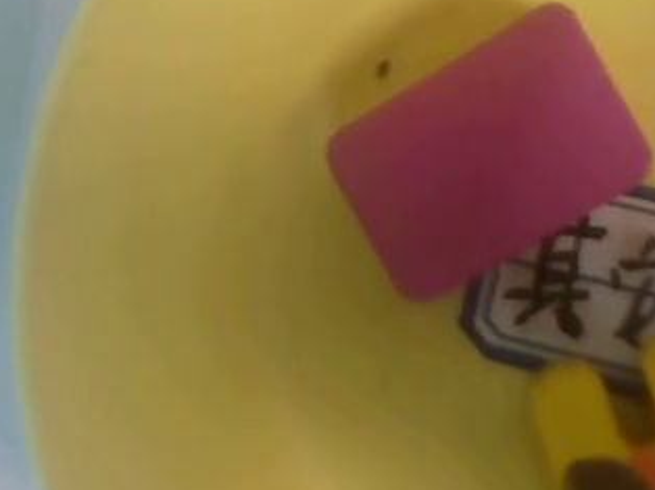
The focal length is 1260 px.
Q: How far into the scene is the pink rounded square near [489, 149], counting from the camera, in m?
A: About 0.146 meters
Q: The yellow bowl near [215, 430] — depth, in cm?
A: About 14.7 centimeters
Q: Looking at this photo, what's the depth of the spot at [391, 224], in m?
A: About 0.148 meters
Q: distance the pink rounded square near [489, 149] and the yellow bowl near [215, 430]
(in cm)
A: About 4.6 centimeters
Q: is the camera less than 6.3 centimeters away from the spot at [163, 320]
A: No
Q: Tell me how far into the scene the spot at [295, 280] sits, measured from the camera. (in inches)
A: About 6.2 inches
